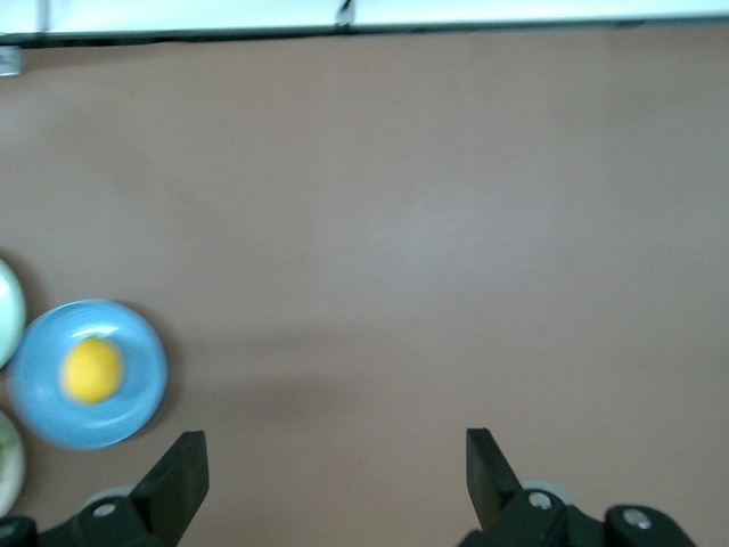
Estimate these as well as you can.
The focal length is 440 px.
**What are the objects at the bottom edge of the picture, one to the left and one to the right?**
They are the black fingers of a gripper.

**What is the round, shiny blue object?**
It is a blue dish or plate.

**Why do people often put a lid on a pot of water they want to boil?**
The lid keeps heat in, so the water boils sooner.

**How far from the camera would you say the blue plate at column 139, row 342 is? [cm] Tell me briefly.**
Depth: 60.7 cm.

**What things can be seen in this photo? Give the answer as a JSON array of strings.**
["round blue dish", "yellow lemon-like object", "pale green round item, partly in view", "whitish round item, partly in view", "black gripper fingers", "brownish-grey flat surface"]

